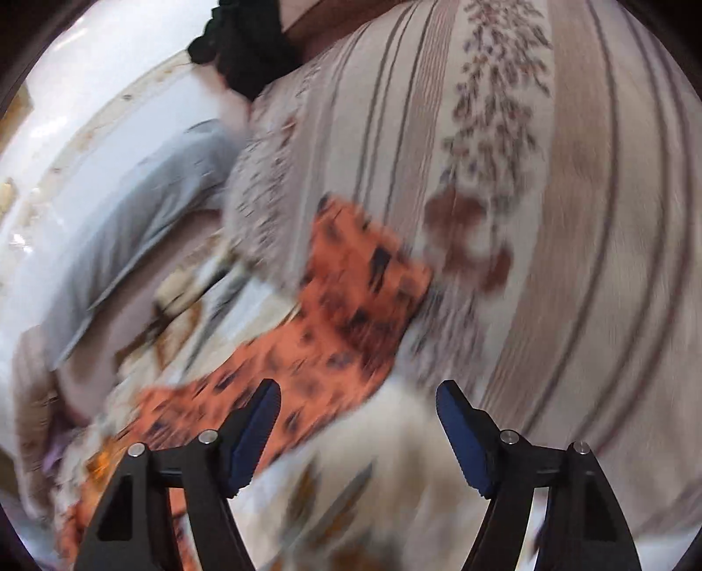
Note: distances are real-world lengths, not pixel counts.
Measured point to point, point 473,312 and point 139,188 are 52.0 centimetres apart.
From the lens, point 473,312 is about 14.0 centimetres away.
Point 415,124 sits 13.6 centimetres from the camera.
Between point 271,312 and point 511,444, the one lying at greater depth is point 271,312.
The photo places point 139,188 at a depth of 32.0 centimetres.
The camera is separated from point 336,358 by 23.3 centimetres.
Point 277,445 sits 19.8 centimetres from the camera.
